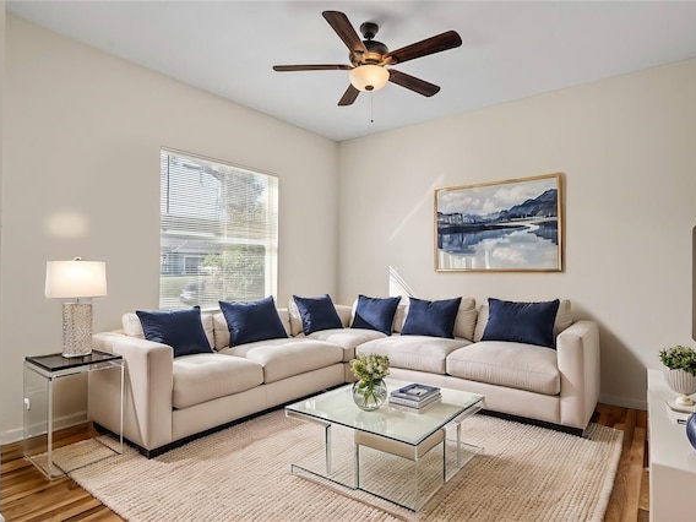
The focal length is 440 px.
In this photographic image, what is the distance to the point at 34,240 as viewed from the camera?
10.1 ft

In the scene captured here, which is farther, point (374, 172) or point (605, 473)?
point (374, 172)

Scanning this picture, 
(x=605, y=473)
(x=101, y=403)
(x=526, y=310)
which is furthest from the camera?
(x=526, y=310)

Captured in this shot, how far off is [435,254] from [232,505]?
127 inches

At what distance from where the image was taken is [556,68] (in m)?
3.48

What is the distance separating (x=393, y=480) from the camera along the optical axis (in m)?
2.33

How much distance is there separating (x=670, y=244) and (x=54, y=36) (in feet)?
16.0

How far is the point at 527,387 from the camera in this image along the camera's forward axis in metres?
3.09

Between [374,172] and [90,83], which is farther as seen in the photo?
[374,172]

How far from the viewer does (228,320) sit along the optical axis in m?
3.84

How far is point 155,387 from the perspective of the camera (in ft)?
8.75

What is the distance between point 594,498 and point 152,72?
4.30 metres

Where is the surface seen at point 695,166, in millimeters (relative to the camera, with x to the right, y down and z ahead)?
(2694, -736, 3275)

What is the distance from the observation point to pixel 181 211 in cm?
402

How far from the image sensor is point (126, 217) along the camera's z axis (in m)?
3.60

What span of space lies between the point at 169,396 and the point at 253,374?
2.04ft

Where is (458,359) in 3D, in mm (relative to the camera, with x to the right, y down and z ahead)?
(882, 783, 3428)

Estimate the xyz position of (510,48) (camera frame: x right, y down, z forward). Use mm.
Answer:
(1201, -1570, 3175)

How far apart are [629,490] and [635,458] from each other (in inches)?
18.0

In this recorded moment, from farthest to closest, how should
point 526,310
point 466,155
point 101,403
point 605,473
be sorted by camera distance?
point 466,155, point 526,310, point 101,403, point 605,473

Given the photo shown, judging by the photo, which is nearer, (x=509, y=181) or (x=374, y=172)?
(x=509, y=181)

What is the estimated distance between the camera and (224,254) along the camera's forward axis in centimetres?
440

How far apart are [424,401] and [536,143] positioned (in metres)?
2.81
